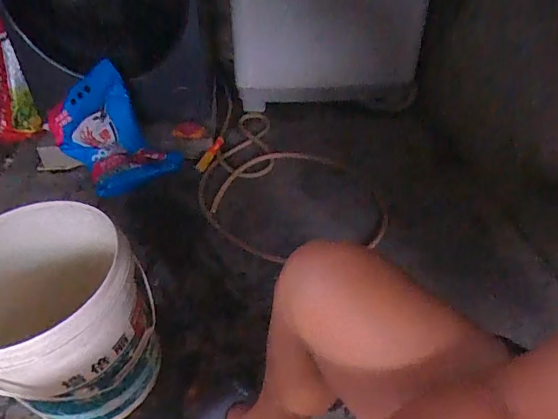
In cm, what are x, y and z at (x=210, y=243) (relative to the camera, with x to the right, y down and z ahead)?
(-18.9, 9.4, 116.6)

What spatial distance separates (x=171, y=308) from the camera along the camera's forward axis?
3.299ft

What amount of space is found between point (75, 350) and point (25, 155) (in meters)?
1.04

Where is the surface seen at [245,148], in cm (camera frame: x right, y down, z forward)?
(-12.2, -22.2, 152.4)

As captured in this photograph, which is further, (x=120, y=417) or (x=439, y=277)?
(x=439, y=277)

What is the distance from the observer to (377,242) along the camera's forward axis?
1261 millimetres

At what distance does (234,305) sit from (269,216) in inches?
13.46

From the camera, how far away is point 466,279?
1.25 m

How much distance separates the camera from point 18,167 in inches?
57.70

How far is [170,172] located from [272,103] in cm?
61.4

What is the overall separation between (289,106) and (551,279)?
1120 millimetres

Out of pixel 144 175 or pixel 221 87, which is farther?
pixel 221 87

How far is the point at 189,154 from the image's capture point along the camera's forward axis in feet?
4.69

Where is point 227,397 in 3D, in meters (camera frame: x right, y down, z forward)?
(-0.098, 0.357, 0.799)

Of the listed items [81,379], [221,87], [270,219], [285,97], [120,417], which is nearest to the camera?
[81,379]

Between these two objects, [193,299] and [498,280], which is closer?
[193,299]

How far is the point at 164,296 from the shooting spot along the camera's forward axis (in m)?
1.01

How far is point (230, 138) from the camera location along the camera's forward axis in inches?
70.58

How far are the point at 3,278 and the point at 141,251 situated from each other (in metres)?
0.32

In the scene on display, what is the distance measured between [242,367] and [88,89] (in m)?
0.86

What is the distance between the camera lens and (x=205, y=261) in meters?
1.12

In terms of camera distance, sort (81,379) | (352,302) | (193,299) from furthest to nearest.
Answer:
(193,299) > (81,379) > (352,302)

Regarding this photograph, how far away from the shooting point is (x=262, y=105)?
5.619 feet
